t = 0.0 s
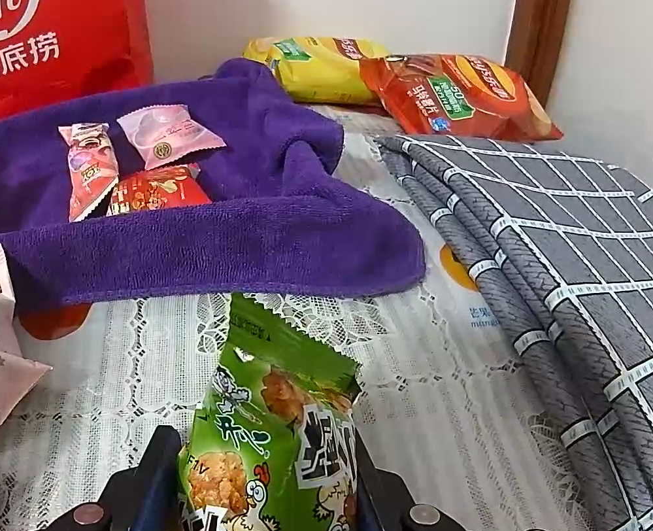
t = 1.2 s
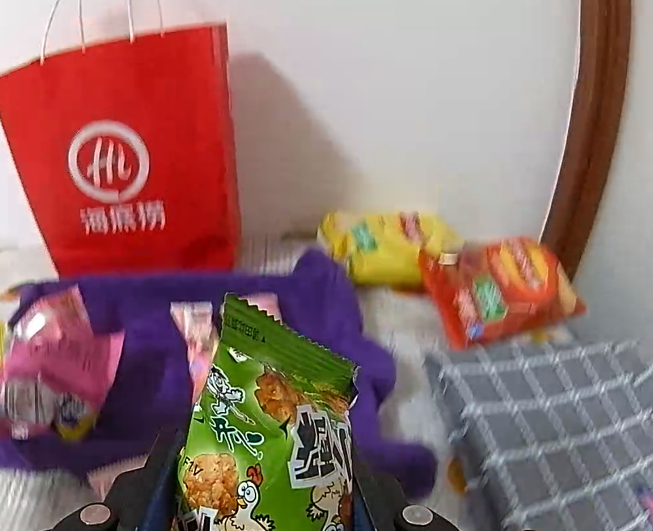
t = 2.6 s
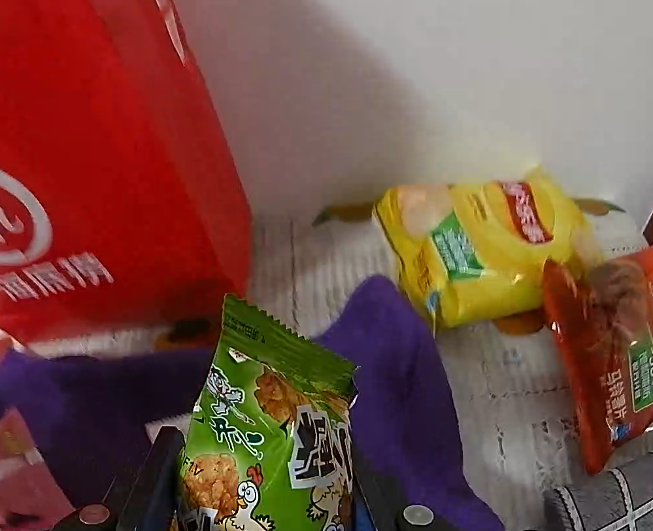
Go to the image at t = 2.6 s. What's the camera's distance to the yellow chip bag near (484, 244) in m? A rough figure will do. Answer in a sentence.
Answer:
That's 0.25 m.
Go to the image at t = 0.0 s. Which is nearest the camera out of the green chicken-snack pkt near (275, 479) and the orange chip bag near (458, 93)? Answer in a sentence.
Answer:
The green chicken-snack pkt sits closer.
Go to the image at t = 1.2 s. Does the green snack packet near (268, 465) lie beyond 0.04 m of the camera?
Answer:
Yes
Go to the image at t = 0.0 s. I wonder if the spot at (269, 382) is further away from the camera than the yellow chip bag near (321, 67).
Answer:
No
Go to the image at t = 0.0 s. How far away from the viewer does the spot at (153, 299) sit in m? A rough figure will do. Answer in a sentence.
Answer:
The depth is 0.15 m.
